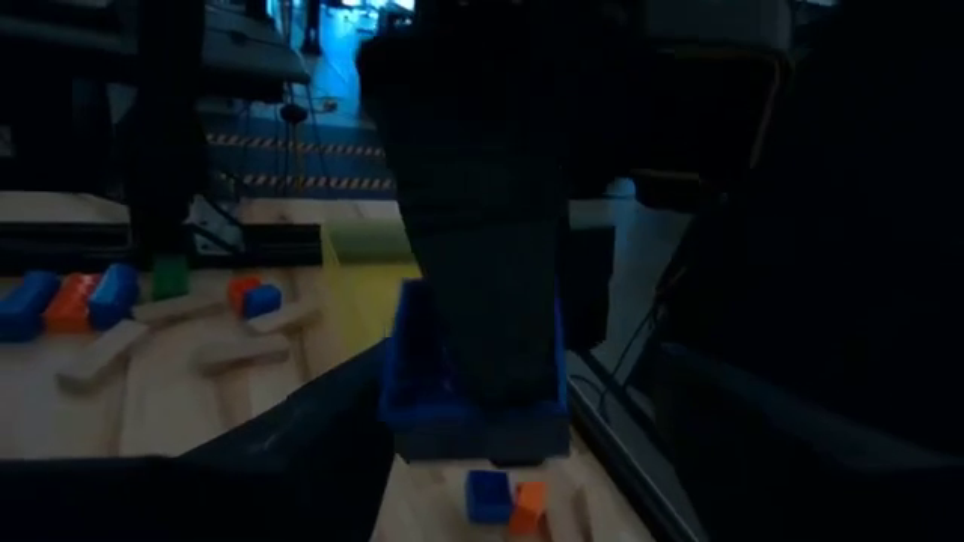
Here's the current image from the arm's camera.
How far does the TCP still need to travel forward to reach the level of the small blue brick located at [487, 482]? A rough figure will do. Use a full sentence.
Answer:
For the fingertips to be even with the small blue brick located at [487, 482], the arm must advance 8 in.
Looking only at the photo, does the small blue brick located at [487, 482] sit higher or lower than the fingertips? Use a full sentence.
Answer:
The small blue brick located at [487, 482] is lower in the photo.
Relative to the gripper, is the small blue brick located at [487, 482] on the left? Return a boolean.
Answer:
True
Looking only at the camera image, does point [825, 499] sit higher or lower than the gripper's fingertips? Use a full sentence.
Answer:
In the camera image, point [825, 499] appears lower than the gripper's fingertips.
